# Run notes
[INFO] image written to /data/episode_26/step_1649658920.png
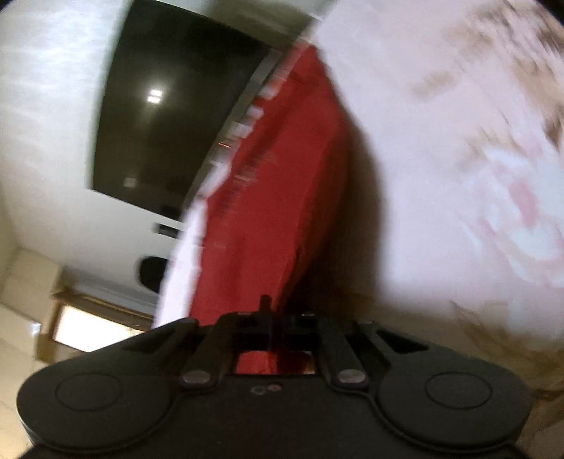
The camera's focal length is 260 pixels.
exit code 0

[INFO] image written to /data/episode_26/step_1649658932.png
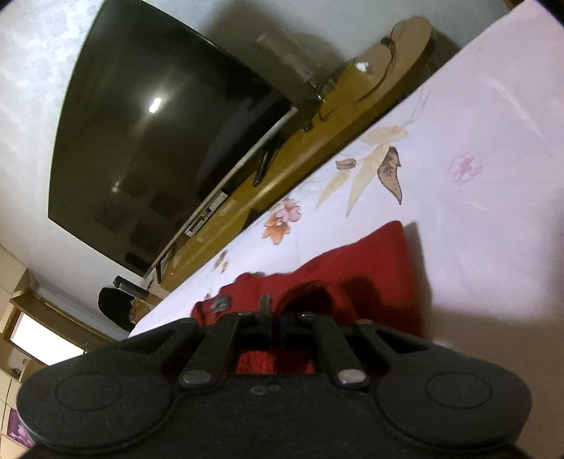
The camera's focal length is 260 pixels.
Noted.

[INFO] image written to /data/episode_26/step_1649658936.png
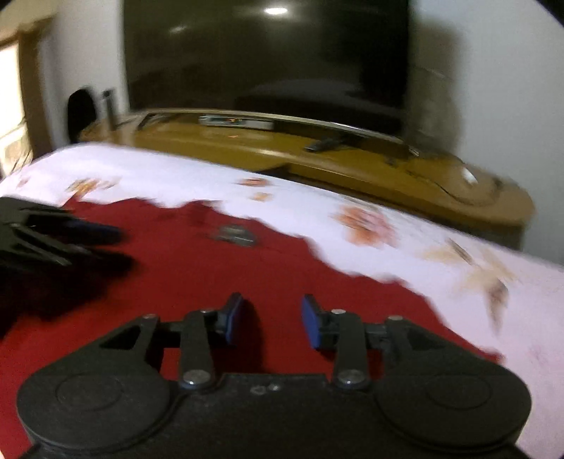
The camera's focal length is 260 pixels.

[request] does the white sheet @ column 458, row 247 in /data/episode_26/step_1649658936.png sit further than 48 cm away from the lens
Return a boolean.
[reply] False
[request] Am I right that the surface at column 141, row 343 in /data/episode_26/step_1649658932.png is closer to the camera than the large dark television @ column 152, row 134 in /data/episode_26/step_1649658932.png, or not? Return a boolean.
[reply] True
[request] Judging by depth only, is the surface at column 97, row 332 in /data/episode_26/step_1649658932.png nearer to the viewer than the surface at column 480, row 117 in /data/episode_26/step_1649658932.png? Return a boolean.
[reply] False
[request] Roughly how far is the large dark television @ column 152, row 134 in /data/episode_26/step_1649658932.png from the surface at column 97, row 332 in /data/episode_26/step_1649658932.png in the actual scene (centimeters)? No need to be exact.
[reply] It's about 275 cm.
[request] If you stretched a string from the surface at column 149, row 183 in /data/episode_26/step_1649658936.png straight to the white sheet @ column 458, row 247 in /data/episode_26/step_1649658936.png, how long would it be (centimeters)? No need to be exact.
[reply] My estimate is 38 cm.
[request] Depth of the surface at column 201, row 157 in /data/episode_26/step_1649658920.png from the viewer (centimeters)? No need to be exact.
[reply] It's roughly 122 cm from the lens.
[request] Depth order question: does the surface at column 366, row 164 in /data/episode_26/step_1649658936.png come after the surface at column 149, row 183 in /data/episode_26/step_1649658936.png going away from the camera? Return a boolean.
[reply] True
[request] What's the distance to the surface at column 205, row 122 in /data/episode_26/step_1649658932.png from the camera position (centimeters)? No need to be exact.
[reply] Roughly 70 cm.
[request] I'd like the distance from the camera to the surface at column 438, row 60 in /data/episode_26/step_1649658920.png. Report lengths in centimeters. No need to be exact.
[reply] It's about 13 cm away.
